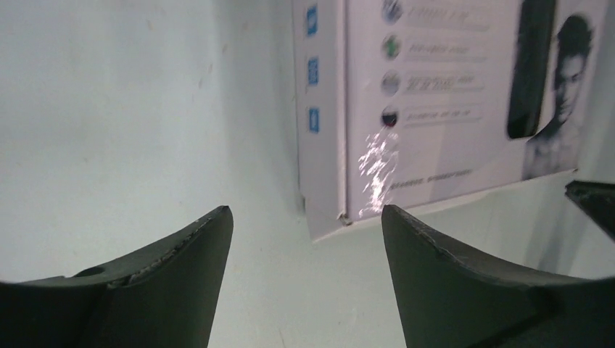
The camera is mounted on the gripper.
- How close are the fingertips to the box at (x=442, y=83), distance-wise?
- The fingertips are 12.7cm from the box.
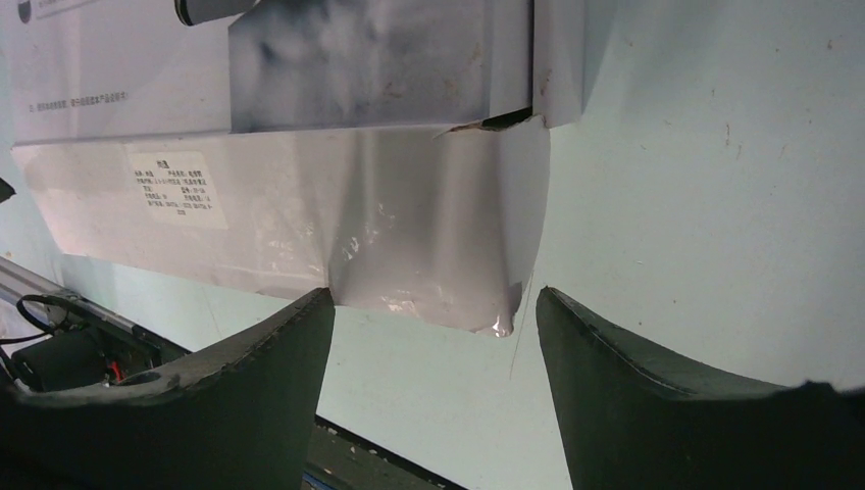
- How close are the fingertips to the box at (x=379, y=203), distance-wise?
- The fingertips are 4.2cm from the box at (x=379, y=203).
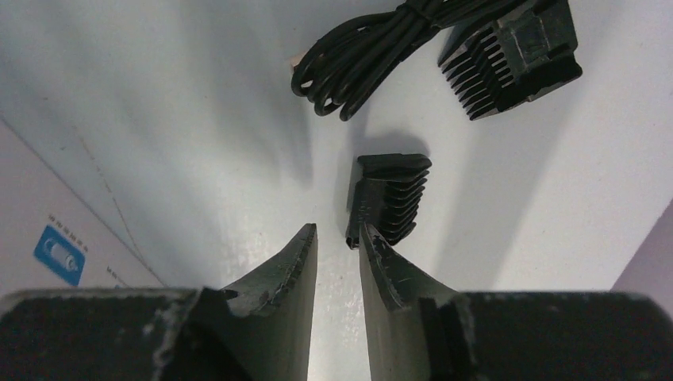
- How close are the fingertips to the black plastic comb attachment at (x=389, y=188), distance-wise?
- The fingertips are 3.4cm from the black plastic comb attachment at (x=389, y=188).
